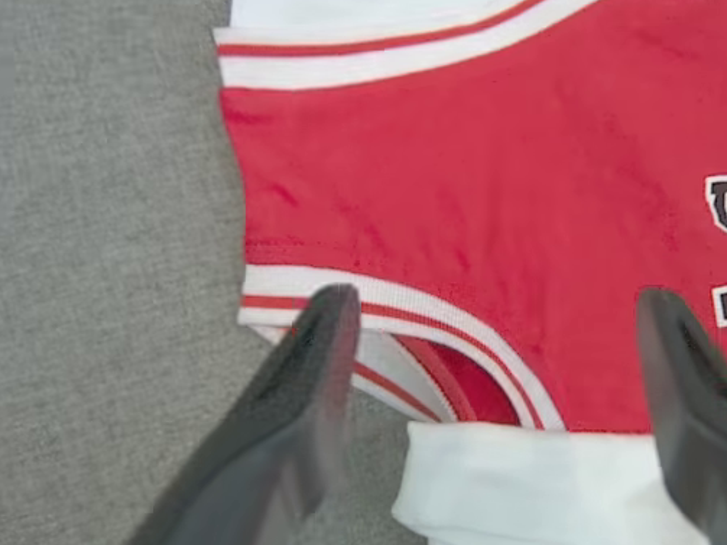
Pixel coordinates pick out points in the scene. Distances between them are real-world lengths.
Input: I want to know how far point column 620, row 71 is from point column 419, row 366. Reply in plain English.
Output: Straight-line distance, point column 620, row 71 to point column 419, row 366: 5 inches.
Input: What's the depth to point column 620, row 71? Answer in a sentence.
Output: The z-distance from the camera to point column 620, row 71 is 9 inches.
Input: How far does point column 479, row 470 lie from the point of view of this shot? Answer in a sentence.
Output: By my estimate, point column 479, row 470 is 7 inches from the camera.
Input: Tell me the distance from the viewpoint to point column 638, row 440. Answer in a sentence.
Output: The range from the camera to point column 638, row 440 is 8 inches.
Input: Compute the depth of point column 479, row 113 in camera coordinates. Answer in a sentence.
Output: From where the picture was taken, point column 479, row 113 is about 9 inches away.
Input: Depth reading at point column 419, row 366? Answer in a sentence.
Output: The camera sees point column 419, row 366 at a depth of 8 inches.
Input: What distance is there between point column 301, row 156 and point column 479, row 113? Reply in plain English.
Output: Straight-line distance, point column 301, row 156 to point column 479, row 113: 2 inches.
Input: Measure how far point column 39, row 389 and point column 479, row 470 are from each other. Answer in a sentence.
Output: As the crow flies, point column 39, row 389 to point column 479, row 470 is 5 inches.
